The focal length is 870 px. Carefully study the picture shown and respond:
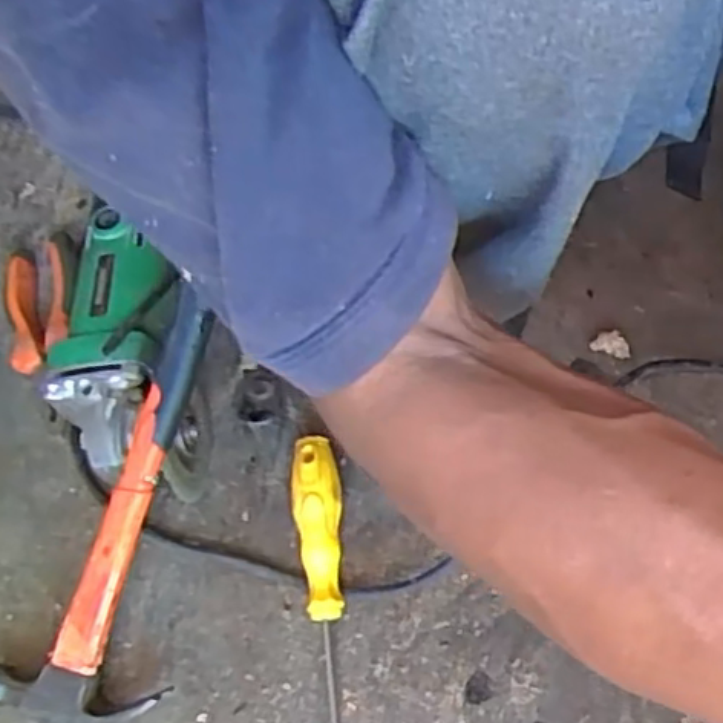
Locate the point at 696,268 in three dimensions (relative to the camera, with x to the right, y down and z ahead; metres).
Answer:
(0.240, -0.066, 0.608)

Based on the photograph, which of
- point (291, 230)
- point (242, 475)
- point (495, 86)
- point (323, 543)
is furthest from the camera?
point (242, 475)

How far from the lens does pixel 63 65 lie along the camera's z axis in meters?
0.219

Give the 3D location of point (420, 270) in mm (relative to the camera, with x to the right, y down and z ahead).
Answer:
(17, -26, 249)

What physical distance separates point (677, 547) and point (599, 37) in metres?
0.124

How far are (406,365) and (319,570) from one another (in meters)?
0.262

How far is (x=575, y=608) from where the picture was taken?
225mm

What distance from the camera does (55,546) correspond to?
53.8cm

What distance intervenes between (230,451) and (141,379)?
0.073 meters

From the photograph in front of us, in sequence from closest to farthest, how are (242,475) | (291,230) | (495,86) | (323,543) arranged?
(495,86) < (291,230) < (323,543) < (242,475)

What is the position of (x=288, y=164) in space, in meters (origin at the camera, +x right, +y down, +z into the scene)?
(-0.018, -0.050, 0.225)

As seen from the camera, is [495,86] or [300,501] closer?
[495,86]

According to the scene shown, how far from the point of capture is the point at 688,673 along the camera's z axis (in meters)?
0.209

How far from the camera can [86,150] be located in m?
0.237

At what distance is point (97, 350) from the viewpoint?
0.531 metres

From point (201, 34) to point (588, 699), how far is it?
0.394m

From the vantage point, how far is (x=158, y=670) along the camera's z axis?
492mm

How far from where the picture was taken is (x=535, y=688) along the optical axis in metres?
0.465

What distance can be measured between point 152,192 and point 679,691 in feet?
0.624

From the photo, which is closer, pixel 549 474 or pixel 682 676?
pixel 682 676

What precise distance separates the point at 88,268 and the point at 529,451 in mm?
427

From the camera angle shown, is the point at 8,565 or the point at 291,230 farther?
the point at 8,565

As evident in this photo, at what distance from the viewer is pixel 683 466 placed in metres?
0.228
